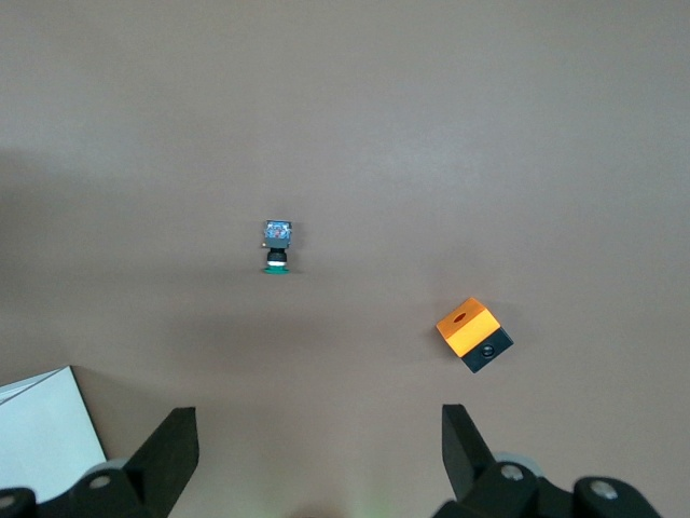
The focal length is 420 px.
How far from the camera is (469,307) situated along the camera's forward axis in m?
0.62

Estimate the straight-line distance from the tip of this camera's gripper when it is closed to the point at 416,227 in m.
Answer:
0.49

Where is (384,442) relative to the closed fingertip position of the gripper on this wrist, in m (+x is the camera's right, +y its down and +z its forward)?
(0.071, 0.238, 0.516)

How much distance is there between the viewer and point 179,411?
0.16m

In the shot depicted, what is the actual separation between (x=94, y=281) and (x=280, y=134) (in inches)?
14.61

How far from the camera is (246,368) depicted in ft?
2.18

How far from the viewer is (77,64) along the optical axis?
0.60 m

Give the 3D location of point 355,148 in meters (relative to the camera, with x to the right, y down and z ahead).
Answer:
(0.012, -0.165, 0.615)

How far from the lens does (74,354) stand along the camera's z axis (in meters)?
0.67

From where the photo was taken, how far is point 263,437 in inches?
26.82

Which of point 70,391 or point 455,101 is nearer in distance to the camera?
point 455,101

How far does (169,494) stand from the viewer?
124mm

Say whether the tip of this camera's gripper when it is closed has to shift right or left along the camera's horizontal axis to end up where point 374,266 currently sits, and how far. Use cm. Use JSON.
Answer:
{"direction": "right", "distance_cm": 5.2}

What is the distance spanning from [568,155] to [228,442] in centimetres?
69.7

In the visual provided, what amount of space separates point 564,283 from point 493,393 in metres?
0.20

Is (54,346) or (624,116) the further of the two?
(54,346)

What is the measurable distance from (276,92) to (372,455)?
0.59 metres

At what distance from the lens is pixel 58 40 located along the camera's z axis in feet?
1.96

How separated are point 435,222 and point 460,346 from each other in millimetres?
185

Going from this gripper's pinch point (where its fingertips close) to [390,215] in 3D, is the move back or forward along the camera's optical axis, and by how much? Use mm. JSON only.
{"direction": "forward", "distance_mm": 464}

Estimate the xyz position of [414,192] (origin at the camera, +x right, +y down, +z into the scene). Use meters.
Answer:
(0.100, -0.101, 0.622)

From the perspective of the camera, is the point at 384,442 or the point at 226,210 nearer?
the point at 226,210

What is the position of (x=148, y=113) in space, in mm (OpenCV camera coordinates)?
(-294, -217, 612)

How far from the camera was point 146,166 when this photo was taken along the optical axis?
0.62 m

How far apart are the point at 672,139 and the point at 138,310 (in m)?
0.84
